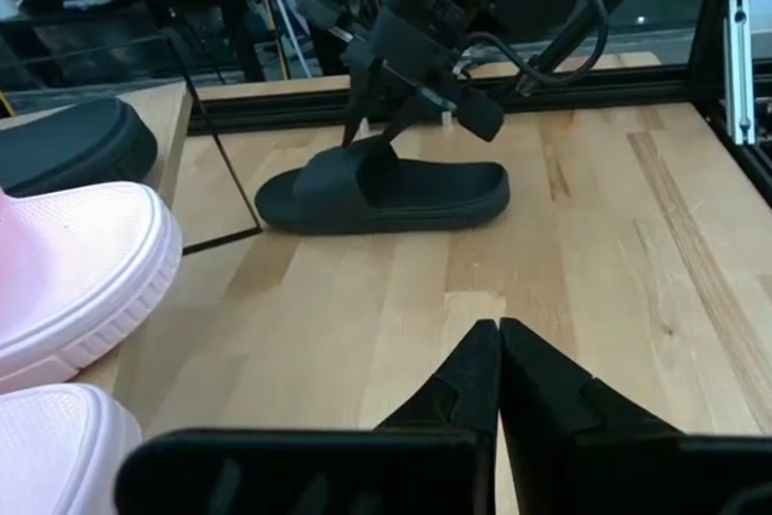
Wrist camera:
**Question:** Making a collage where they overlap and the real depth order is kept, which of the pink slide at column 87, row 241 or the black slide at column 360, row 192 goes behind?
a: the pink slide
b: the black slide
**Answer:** b

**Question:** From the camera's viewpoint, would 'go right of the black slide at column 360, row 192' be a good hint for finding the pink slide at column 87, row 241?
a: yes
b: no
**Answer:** b

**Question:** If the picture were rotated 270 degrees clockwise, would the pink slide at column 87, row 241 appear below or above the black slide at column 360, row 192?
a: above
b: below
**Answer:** b

